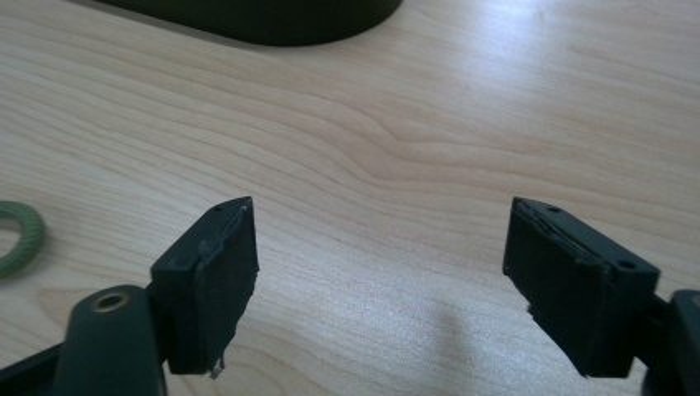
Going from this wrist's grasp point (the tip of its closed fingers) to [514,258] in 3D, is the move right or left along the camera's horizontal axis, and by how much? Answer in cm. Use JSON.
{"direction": "right", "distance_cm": 3.3}

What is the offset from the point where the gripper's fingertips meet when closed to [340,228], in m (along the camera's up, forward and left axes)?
(-0.006, 0.035, 0.012)

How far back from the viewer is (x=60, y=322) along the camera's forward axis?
12.8 centimetres

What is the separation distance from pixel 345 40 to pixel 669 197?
0.588 ft

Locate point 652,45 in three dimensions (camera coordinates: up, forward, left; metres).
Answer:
(0.090, 0.210, -0.179)

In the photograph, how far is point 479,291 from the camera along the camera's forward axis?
133 mm

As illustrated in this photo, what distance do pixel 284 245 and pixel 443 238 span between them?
6.3cm

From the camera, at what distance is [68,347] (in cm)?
5.2

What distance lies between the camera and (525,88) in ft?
0.626

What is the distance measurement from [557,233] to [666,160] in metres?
0.135

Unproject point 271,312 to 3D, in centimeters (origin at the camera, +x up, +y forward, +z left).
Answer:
(-4.2, 12.9, 2.8)

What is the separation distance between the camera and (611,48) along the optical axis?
208 millimetres

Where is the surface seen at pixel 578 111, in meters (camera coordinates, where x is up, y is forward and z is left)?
(0.044, 0.182, -0.117)

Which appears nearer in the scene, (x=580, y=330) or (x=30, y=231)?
(x=580, y=330)

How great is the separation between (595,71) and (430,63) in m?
0.091

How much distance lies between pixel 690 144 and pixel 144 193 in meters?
0.253

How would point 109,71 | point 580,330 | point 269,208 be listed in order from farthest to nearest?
point 109,71, point 269,208, point 580,330

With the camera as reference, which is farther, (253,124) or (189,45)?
(189,45)

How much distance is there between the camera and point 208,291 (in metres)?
0.068

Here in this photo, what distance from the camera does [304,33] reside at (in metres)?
0.204

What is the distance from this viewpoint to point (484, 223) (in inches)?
5.81

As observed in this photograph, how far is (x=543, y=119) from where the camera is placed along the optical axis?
0.179 metres

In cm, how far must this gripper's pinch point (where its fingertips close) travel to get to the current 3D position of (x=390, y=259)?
3.3

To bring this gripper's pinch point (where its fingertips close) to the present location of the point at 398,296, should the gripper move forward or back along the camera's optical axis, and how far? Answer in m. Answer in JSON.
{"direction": "forward", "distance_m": 0.020}

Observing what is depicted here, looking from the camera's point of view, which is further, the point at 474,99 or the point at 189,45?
the point at 189,45

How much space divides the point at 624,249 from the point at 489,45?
176 millimetres

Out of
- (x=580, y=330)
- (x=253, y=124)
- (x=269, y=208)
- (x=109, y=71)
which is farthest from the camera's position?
(x=109, y=71)
